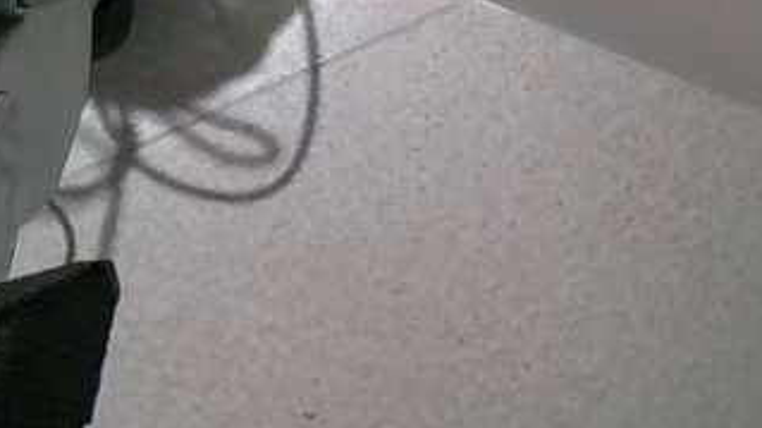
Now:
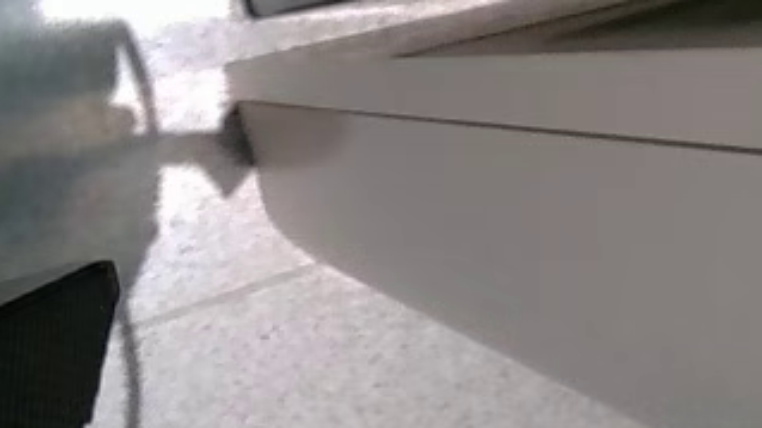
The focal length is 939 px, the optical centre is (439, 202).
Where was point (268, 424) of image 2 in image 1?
[446, 121]
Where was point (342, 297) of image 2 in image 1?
[493, 21]
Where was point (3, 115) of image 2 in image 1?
out of view
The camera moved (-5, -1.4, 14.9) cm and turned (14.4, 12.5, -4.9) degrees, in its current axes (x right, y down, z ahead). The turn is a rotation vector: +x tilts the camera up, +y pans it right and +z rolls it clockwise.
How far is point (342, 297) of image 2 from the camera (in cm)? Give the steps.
Match in image 1: (493, 21)
Lens distortion: small
With the camera's turn undone = (493, 21) rotated by (-14.4, -12.5, 4.9) degrees = (292, 256)
Parallax in x = 292 − 342 = -50 px
Pixels from centre = 292 − 439 = -147 px
Depth = (focal length × move right − pixels from centre × move ahead) ÷ parallax = (939 × (-5) − (-147) × 14.9) ÷ (-50) = (-4695 − (-2190.3)) ÷ (-50) = -2504.7 ÷ (-50) = 50.1 cm
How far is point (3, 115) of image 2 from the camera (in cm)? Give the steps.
Match in image 1: out of view, so can't triangulate
Depth ≈ 40.8 cm
